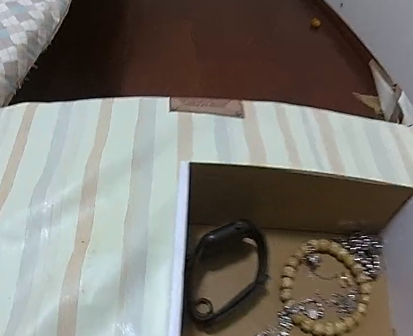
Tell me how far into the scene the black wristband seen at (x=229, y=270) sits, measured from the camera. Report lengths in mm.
242 mm
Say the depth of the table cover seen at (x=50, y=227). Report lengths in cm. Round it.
25 cm
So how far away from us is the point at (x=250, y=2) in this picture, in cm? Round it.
168 cm
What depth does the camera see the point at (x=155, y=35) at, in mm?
1346 mm
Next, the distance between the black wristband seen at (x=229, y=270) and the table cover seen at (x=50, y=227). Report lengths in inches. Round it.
6 in
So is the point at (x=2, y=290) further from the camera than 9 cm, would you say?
Yes
